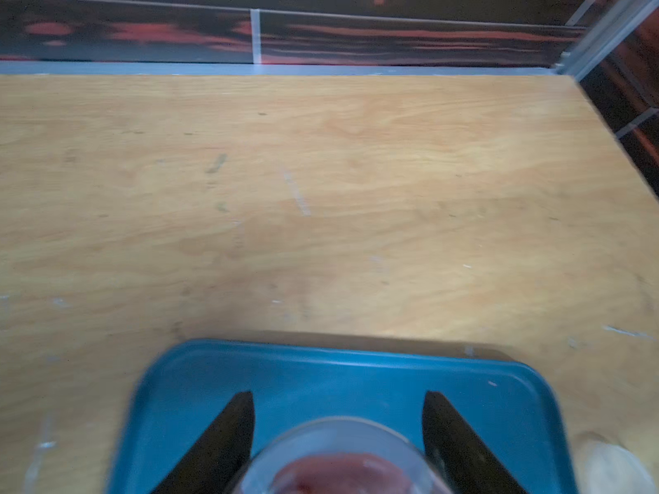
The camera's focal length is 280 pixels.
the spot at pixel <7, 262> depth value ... 7.6 in.
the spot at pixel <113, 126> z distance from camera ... 9.9 in.
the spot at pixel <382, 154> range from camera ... 11.7 in.
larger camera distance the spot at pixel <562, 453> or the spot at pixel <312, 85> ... The spot at pixel <312, 85>.
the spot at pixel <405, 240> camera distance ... 10.2 in.
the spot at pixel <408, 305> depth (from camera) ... 9.2 in.
